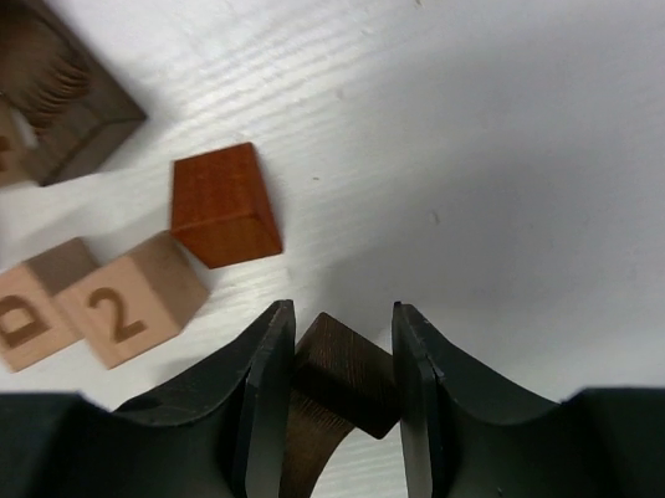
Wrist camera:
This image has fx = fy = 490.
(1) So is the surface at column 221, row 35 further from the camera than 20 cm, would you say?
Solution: No.
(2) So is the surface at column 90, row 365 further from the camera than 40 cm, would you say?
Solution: No.
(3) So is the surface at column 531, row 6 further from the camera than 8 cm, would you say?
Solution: Yes.
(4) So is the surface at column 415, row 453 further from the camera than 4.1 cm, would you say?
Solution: Yes.
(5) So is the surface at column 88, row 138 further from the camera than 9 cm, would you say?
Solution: Yes.
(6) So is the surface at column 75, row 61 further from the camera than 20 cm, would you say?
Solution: No.
